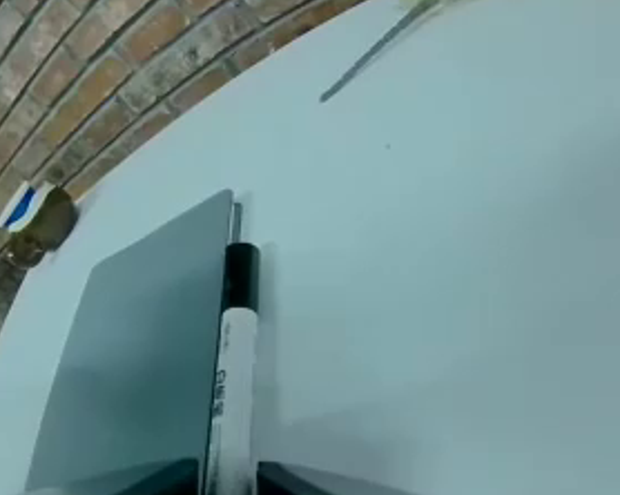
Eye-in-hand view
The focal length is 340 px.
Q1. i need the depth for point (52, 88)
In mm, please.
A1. That's 448 millimetres.

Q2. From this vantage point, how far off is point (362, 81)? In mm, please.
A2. 237 millimetres from the camera.

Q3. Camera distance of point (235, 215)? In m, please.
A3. Estimated at 0.20 metres.

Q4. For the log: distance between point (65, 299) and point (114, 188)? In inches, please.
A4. 7 inches or so.

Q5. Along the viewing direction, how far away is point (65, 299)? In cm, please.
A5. About 27 centimetres from the camera.

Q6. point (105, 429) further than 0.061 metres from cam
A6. yes

